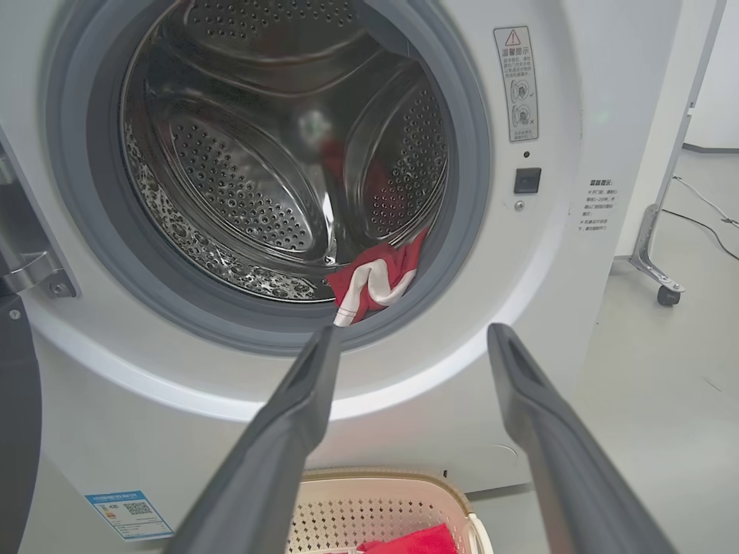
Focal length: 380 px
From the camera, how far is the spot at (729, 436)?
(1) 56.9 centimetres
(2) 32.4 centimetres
1
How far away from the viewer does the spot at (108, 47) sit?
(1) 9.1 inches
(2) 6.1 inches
1
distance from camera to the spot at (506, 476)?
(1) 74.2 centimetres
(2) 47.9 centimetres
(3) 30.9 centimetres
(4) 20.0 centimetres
2
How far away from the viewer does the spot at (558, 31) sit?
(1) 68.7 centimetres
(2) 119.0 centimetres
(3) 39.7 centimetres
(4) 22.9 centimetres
4
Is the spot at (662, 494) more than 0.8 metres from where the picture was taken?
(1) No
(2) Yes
1
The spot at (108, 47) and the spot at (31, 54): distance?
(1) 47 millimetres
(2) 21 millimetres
1
